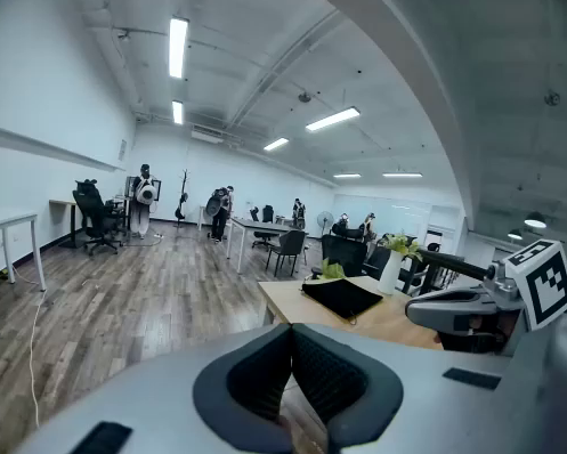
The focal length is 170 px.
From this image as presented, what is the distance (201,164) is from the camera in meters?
4.860

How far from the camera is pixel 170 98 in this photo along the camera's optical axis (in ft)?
10.418

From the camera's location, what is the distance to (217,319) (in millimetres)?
1366

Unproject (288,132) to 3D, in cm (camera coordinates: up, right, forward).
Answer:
(290.7, 12.9, 500.2)

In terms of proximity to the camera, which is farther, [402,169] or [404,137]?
[402,169]

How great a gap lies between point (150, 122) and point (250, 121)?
9.657 ft

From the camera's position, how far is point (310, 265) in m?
3.686

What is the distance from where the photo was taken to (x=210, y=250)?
320.0 cm

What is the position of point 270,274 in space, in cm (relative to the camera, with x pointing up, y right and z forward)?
(-76.5, -20.5, 270.9)

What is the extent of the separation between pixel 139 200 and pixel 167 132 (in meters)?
2.866

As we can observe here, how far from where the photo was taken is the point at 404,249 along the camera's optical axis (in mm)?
757

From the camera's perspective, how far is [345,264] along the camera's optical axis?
1700 millimetres

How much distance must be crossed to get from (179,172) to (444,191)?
25.517 ft

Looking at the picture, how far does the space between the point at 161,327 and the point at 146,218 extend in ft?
8.796

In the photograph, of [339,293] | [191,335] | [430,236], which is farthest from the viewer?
[430,236]

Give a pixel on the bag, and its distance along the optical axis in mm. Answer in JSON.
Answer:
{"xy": [343, 297], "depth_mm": 652}

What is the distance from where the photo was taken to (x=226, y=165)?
523.4 centimetres

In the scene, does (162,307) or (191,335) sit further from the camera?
(162,307)
